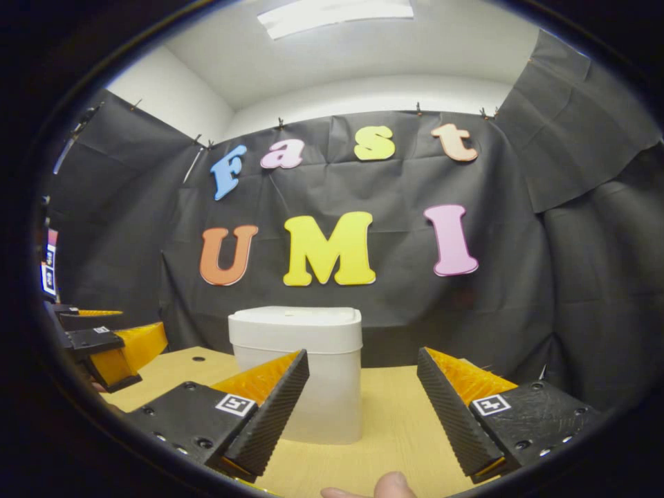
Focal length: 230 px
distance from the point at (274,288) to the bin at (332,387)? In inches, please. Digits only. 24.1
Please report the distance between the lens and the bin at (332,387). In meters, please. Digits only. 0.257
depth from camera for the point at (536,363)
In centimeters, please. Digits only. 45.9
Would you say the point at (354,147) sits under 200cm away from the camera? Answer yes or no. Yes
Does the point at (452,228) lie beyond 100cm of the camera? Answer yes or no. No
